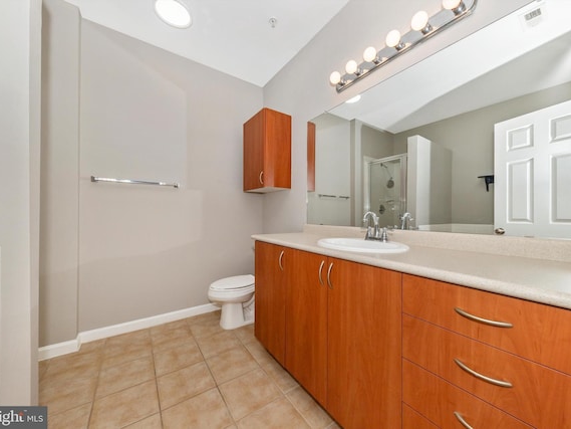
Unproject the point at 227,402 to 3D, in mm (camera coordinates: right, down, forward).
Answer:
(-311, 1031, 1213)

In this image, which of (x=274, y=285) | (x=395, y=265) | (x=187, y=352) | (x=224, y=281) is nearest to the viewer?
(x=395, y=265)

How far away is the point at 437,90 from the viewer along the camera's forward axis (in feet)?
3.65

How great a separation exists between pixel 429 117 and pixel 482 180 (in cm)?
44

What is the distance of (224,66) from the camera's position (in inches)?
90.8

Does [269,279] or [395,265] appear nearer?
[395,265]

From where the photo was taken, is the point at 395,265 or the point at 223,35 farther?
the point at 223,35

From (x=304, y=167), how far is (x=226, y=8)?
1314 millimetres

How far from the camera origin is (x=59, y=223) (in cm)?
173

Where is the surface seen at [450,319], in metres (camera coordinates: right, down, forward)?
(0.48, 0.31, 0.60)

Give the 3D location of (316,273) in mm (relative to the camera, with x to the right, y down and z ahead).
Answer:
(161, 294, 1065)

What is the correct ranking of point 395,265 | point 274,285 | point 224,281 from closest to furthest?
point 395,265
point 274,285
point 224,281

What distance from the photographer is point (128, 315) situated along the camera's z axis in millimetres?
1988

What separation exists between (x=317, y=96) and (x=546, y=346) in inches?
76.8

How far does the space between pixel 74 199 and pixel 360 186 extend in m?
2.17

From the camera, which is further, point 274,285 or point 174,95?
point 174,95

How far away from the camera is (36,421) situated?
1.00 m

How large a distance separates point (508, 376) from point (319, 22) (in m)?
2.34

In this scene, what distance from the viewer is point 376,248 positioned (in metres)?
1.22

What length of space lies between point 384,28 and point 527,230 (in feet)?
4.55

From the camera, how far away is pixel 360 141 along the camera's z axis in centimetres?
153

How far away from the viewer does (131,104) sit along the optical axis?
198 centimetres

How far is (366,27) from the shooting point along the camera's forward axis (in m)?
1.43
